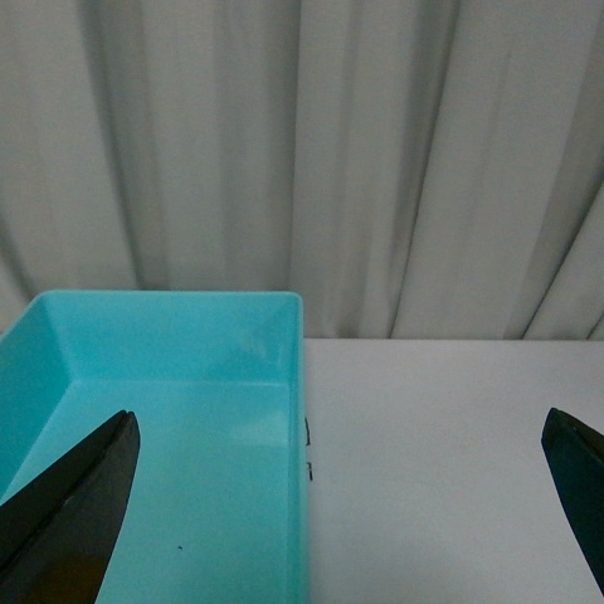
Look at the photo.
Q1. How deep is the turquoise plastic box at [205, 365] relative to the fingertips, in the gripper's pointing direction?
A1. 32.7 centimetres

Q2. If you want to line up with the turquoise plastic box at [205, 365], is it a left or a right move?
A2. left

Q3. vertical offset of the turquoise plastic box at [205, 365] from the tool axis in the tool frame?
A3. 22.8 centimetres down

